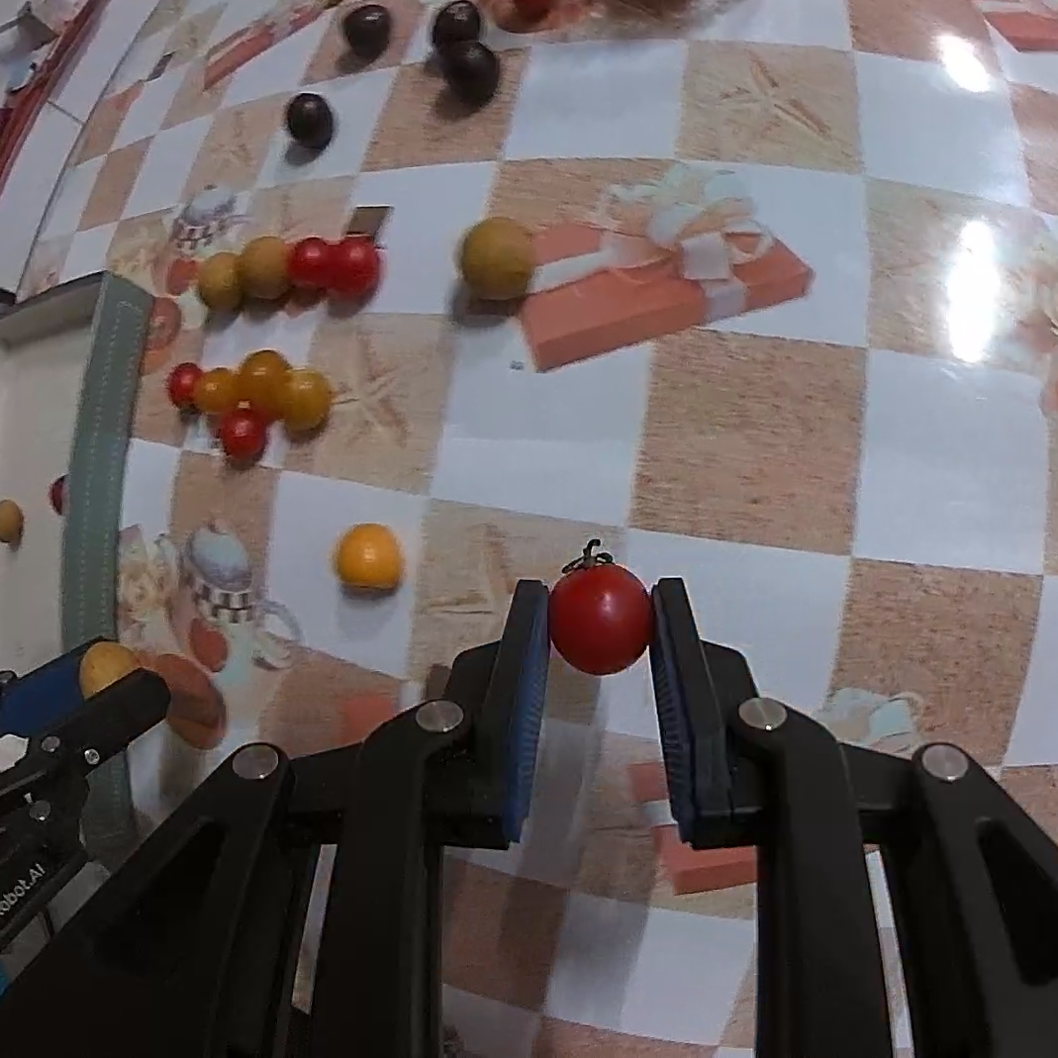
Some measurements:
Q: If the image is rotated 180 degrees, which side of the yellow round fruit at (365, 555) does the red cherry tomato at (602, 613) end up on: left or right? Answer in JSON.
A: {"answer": "left"}
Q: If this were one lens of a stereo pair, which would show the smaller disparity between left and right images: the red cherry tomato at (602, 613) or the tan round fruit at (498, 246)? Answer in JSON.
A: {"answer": "the tan round fruit"}
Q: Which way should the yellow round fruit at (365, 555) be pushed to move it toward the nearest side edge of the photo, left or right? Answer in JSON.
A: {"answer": "left"}
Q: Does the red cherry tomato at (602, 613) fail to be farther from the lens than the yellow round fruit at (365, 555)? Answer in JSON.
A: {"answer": "yes"}
